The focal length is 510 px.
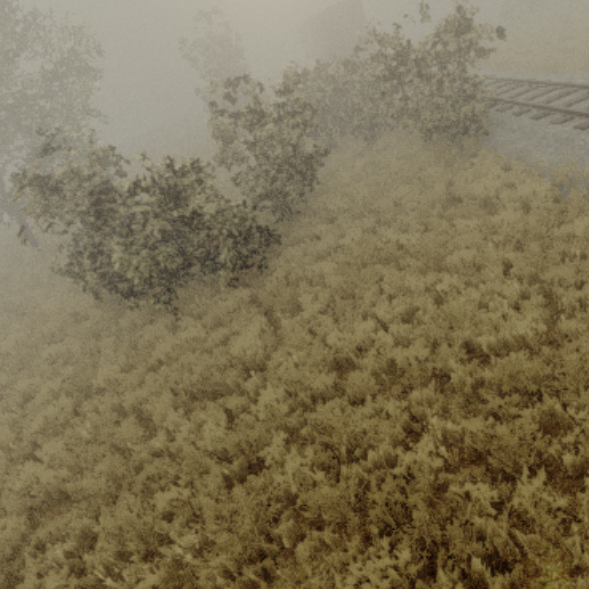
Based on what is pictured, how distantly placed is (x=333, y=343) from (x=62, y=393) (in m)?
5.52

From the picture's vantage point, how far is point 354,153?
60.7 ft

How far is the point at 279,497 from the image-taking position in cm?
659

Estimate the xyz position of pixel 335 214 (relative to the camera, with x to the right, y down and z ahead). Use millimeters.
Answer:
(1176, -2252, 13875)

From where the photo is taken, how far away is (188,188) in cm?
1180

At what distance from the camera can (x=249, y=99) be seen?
33.0 meters

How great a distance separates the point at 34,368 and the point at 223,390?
19.9 feet

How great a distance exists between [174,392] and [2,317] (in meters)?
10.3

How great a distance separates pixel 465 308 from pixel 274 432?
325 cm

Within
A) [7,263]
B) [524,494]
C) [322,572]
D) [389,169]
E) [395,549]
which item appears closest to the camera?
[524,494]

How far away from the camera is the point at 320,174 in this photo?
17.8m

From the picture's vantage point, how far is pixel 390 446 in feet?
20.8

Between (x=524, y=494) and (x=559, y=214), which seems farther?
(x=559, y=214)

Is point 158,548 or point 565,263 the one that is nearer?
point 158,548

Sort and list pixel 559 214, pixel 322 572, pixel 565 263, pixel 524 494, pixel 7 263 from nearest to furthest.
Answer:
pixel 524 494 → pixel 322 572 → pixel 565 263 → pixel 559 214 → pixel 7 263

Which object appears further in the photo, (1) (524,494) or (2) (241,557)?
(2) (241,557)

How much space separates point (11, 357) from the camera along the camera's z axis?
1437 cm

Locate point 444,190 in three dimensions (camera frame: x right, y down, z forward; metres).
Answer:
(3.67, -2.54, 11.77)

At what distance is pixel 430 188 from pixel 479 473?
8.60 metres

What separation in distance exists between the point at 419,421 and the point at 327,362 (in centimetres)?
203

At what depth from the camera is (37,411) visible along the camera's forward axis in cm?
1062

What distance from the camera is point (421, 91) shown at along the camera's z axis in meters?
13.4

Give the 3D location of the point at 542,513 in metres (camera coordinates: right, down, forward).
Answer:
(2.44, 2.14, 4.89)
